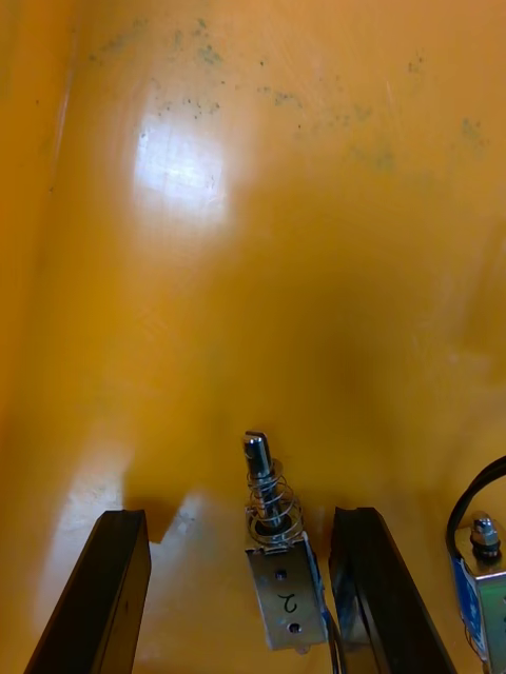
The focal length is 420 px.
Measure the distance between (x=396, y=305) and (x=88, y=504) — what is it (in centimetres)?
9.1

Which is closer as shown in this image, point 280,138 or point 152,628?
point 280,138

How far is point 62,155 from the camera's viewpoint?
0.09 m

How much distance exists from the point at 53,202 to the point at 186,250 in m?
0.03

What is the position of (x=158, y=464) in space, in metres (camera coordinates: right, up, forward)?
(-0.021, -0.034, 0.103)

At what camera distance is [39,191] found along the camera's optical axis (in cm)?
8.8

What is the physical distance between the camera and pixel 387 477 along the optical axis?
10.2 cm

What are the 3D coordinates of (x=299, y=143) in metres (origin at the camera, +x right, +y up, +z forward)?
(0.012, 0.039, 0.087)

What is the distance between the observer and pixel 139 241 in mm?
92

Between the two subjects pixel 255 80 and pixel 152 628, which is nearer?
pixel 255 80

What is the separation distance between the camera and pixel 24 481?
0.341 feet

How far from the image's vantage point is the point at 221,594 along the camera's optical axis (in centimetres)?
11.0

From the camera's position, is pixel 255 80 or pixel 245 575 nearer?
pixel 255 80

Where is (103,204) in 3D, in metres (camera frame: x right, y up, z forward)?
(-0.030, 0.027, 0.090)

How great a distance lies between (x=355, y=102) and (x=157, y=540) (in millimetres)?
114

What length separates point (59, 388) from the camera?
3.89 inches

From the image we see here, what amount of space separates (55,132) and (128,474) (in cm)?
8.1

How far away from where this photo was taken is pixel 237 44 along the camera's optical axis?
8.4cm

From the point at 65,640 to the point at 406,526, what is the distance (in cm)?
8.0

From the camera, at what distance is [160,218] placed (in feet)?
0.30

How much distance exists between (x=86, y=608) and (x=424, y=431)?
81 mm
